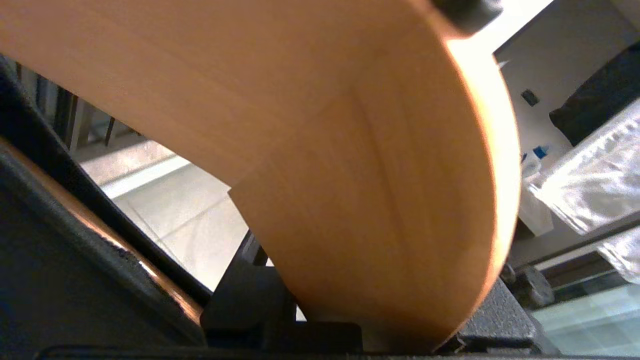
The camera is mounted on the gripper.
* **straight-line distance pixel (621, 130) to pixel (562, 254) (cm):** 75.6
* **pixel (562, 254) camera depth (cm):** 118.3
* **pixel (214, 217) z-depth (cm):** 163.9
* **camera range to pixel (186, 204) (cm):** 158.1
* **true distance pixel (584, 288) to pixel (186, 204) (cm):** 165.8
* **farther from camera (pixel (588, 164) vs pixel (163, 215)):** pixel (163, 215)
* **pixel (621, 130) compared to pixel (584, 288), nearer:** pixel (621, 130)
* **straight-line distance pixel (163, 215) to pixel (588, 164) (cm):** 151.2
